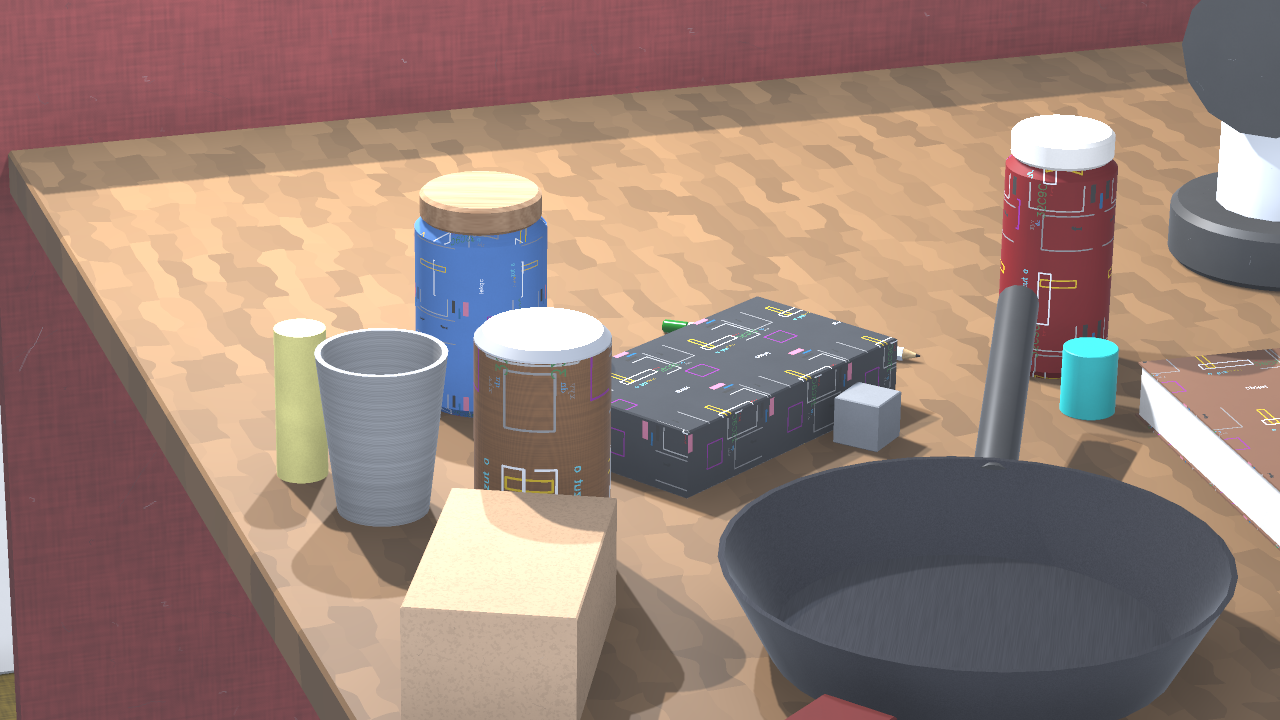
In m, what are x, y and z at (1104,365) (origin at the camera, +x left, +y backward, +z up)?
(-0.247, -2.053, -0.003)

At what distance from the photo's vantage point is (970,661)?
178.0 centimetres

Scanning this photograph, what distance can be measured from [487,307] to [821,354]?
0.587ft

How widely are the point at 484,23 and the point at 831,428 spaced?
0.591 meters

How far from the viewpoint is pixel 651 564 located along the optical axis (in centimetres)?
188.5

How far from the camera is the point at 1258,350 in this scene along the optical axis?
2.078 meters

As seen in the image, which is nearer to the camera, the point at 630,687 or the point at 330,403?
the point at 630,687

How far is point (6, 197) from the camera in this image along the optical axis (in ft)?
8.100

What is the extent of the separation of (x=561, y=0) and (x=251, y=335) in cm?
47.4

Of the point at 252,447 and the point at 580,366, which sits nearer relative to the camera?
the point at 580,366

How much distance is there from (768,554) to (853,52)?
0.854m

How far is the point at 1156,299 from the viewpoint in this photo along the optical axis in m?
2.235

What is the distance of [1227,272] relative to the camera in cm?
225.4

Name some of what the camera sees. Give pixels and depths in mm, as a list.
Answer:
- cylinder (1089, 378): 2054 mm
- cup (382, 421): 1894 mm

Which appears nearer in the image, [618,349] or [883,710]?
[883,710]

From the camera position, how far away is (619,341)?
7.094 feet

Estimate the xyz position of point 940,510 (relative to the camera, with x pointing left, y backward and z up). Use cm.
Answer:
(-14.7, -189.3, -7.4)

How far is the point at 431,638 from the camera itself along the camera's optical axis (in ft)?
5.603
